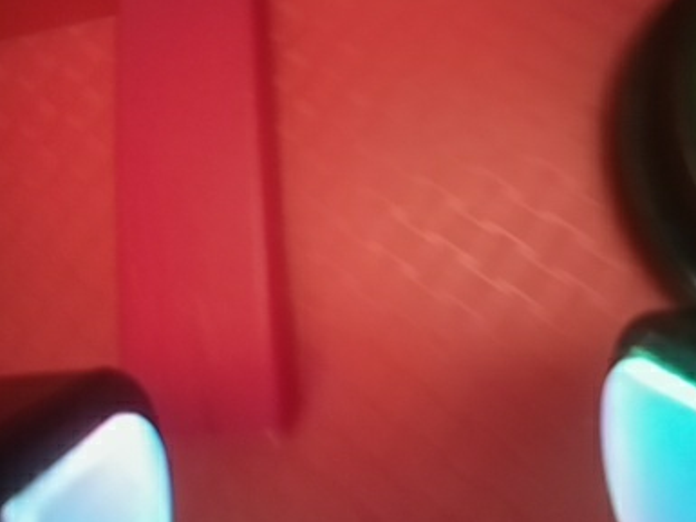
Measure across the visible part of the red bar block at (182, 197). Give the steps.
Actual size ≈ 2.9 cm
Edge pixels: (118, 201), (277, 192)
Size in the image = √((277 − 118)² + (201 − 192)²) = 159 px
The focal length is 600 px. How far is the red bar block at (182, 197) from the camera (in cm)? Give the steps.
Distance = focal length × actual size / size in the image = 600 × 2.9 / 159 = 10.9 cm
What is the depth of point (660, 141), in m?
0.104
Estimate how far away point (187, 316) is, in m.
0.104
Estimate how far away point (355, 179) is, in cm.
11.8
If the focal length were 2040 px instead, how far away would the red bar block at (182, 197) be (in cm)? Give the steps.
Distance = focal length × actual size / size in the image = 2040 × 2.9 / 159 = 37.2 cm
